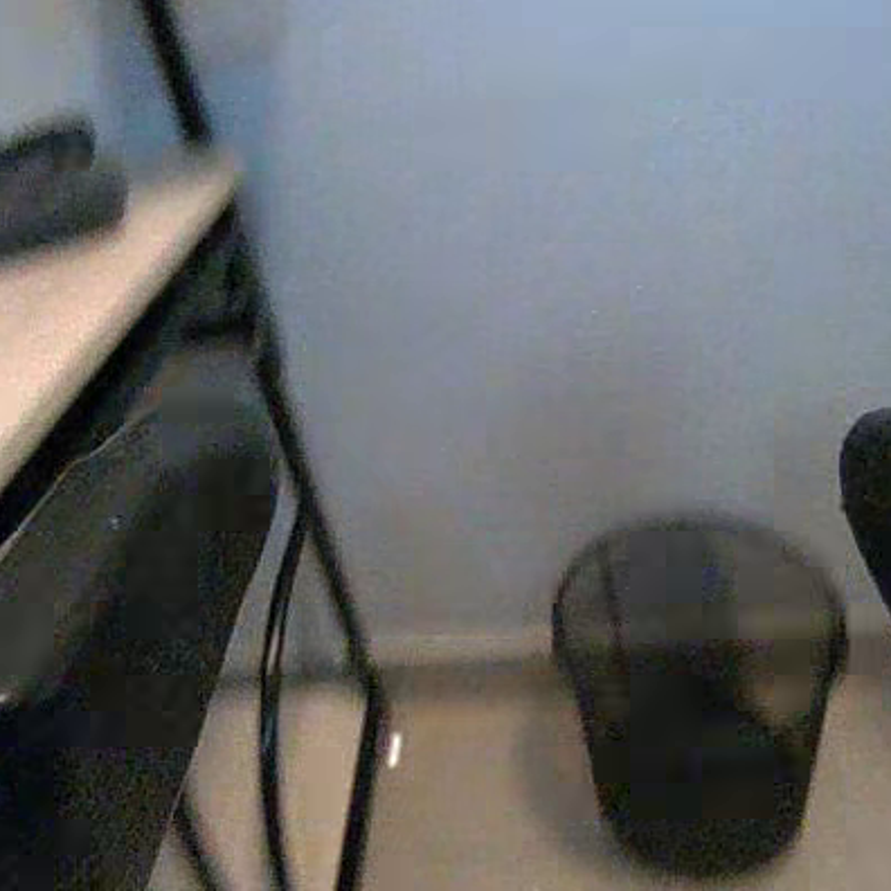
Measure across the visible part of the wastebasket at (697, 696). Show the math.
True size ≈ 22.9 cm
Endpoints: (574, 696), (831, 696)
Size in the image = 831 − 574 = 257 px
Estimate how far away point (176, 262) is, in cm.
54.7
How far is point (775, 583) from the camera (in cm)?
91.6
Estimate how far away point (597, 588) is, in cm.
91.1
